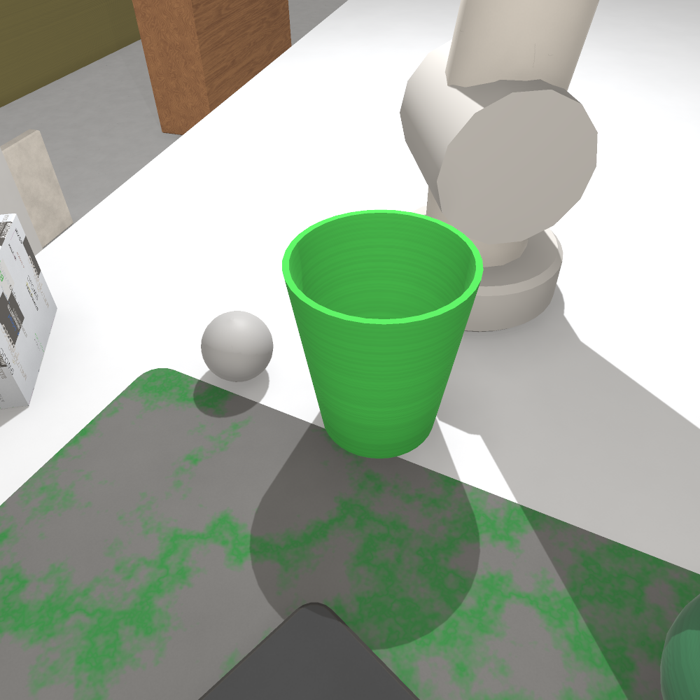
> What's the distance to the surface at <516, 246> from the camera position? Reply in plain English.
I'd estimate 36.7 cm.
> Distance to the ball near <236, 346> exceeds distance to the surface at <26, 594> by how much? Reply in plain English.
About 6.4 cm.
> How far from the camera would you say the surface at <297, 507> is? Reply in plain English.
Roughly 28.6 cm.
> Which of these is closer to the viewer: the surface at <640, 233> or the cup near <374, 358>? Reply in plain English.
The cup near <374, 358>, by the look of it.
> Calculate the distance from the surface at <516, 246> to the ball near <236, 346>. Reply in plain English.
Straight line: 17.8 cm.
